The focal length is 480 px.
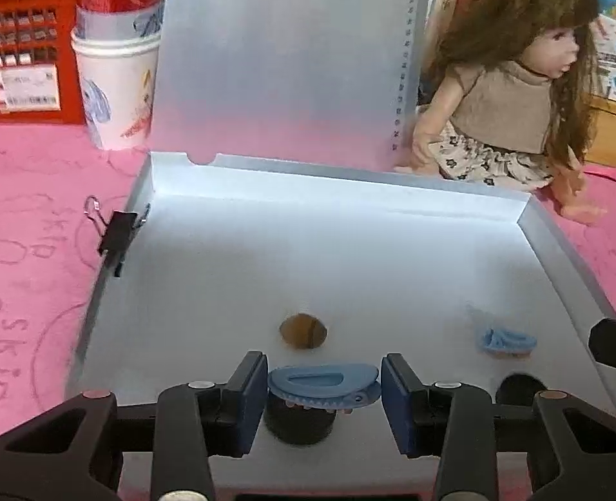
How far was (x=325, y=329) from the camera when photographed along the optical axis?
0.250 metres

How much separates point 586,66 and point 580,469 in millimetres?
440

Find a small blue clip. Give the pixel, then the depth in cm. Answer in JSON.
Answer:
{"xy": [506, 340], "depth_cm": 26.5}

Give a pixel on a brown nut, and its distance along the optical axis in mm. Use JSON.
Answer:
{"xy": [303, 331], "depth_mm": 245}

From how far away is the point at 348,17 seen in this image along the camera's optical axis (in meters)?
0.374

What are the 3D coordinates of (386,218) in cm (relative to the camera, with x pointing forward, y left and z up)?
(34.9, -5.7, 2.4)

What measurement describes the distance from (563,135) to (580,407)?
15.41 inches

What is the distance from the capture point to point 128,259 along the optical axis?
0.273 metres

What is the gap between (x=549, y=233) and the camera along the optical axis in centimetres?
33.7

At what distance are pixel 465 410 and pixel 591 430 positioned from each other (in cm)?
2.6

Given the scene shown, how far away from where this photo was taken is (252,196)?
0.339 m

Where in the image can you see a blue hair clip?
(324, 387)

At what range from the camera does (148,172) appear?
31.5 cm

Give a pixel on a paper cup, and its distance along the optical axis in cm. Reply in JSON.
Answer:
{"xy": [118, 35], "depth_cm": 31.1}

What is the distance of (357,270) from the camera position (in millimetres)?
303

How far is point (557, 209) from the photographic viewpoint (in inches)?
16.72

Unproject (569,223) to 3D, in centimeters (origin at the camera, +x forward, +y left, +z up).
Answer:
(41.0, -24.8, 2.6)

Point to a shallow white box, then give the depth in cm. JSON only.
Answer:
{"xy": [176, 203], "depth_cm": 32.4}

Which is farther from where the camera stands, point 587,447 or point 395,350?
point 395,350

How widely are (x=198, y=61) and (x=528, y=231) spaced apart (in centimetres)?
29.8

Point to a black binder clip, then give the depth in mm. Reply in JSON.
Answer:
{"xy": [118, 235], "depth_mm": 247}

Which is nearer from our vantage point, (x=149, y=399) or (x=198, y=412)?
(x=198, y=412)

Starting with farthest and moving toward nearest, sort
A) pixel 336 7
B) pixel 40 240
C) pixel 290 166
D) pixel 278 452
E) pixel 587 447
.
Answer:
pixel 336 7, pixel 290 166, pixel 40 240, pixel 278 452, pixel 587 447
